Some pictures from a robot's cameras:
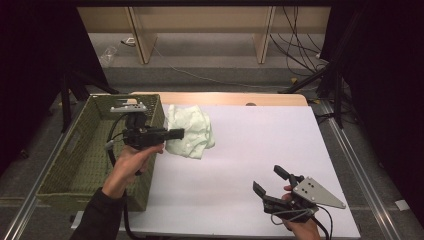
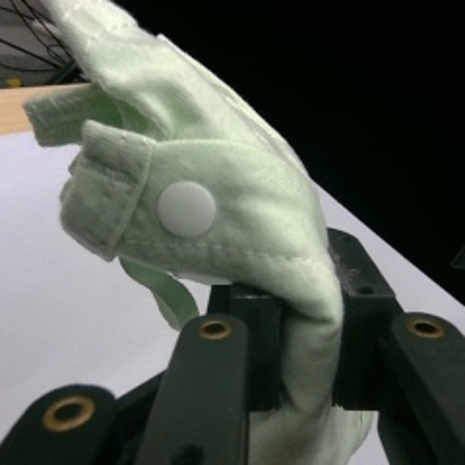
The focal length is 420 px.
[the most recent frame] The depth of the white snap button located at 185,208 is 80 mm.
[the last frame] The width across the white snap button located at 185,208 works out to 11 mm.
